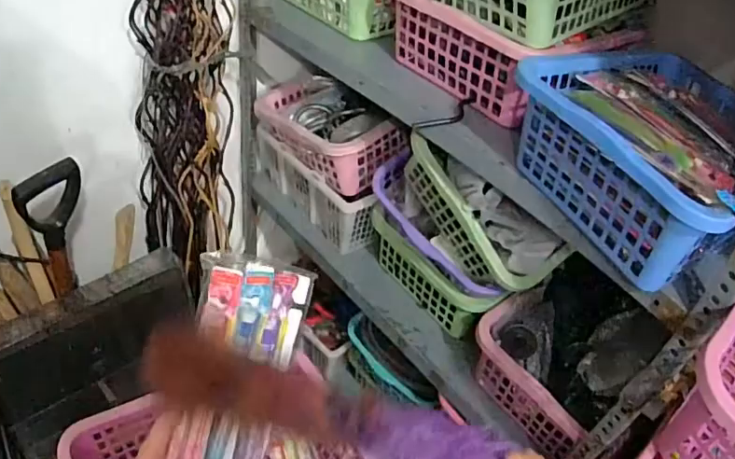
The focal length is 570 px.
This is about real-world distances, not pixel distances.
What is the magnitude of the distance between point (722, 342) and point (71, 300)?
3.391 feet

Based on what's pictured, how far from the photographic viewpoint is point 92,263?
1217mm

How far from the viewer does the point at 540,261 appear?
87.7cm

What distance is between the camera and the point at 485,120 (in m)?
0.789

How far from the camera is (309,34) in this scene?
1.011 meters

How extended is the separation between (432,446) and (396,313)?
0.633 meters

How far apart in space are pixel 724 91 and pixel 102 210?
1.219m

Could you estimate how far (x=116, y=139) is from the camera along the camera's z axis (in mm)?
1064

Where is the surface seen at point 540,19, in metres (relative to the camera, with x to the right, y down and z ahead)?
(0.227, -0.260, 0.664)

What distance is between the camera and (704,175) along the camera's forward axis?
52.6cm

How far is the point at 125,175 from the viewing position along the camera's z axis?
1.140 metres

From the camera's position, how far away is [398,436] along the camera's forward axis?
46.5 cm

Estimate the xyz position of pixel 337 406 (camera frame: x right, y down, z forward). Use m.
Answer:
(-0.022, 0.143, 0.450)

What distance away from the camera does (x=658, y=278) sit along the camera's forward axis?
579 mm

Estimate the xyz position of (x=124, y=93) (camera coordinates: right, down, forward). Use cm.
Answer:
(-46.2, -26.9, 101.5)
